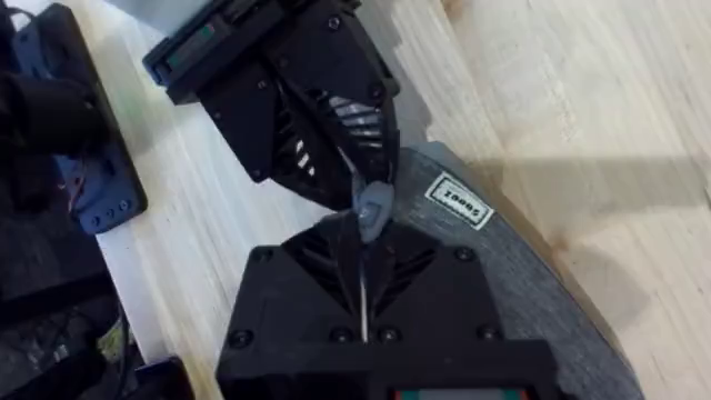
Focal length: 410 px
Can u tell how long the label at (460,200) is -> 4 cm
how far is it the label at (460,200) to the bag at (522,267) -> 5 cm
The label at (460,200) is how far from the camera? -> 23 cm
